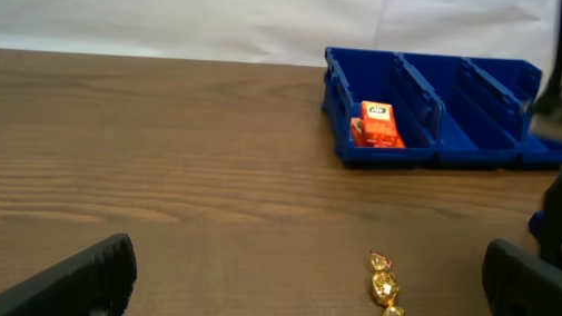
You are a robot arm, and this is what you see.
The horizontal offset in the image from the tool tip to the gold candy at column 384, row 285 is 5.4 centimetres right.
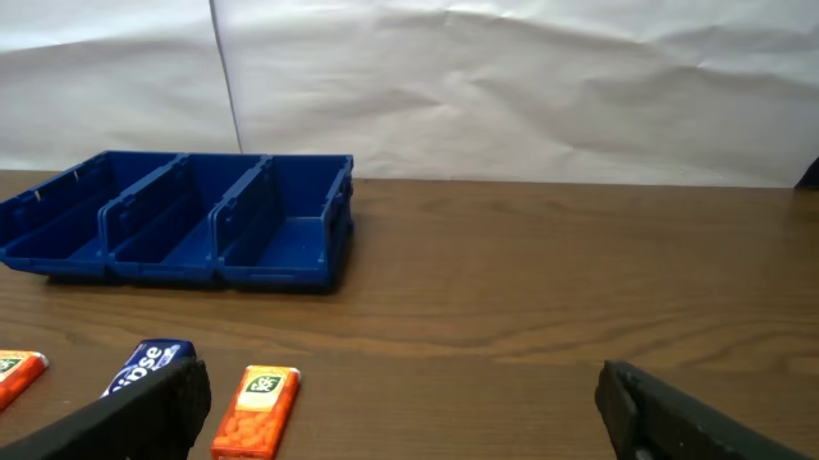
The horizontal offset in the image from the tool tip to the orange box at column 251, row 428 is 9.6 centimetres left.
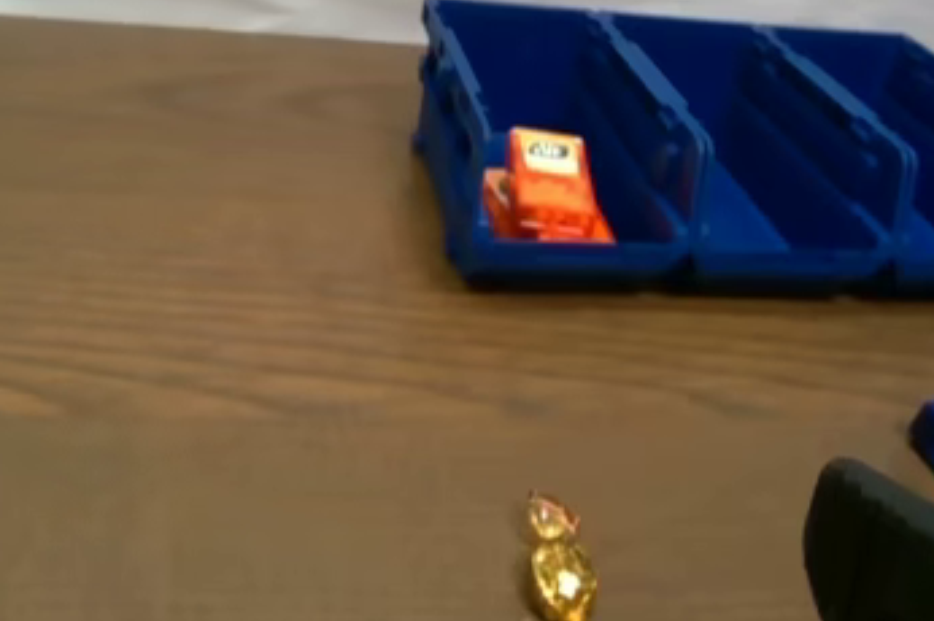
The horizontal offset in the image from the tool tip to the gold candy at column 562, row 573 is 5.2 centimetres right.
